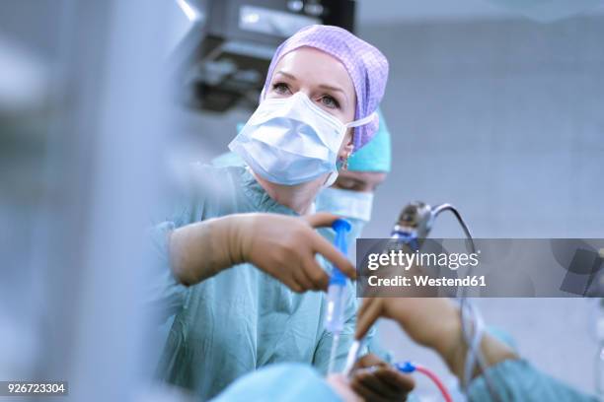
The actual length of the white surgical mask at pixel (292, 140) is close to 0.19 m.
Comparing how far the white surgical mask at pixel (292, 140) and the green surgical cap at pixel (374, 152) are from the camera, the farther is the green surgical cap.
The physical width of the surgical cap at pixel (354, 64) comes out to 0.16 m.
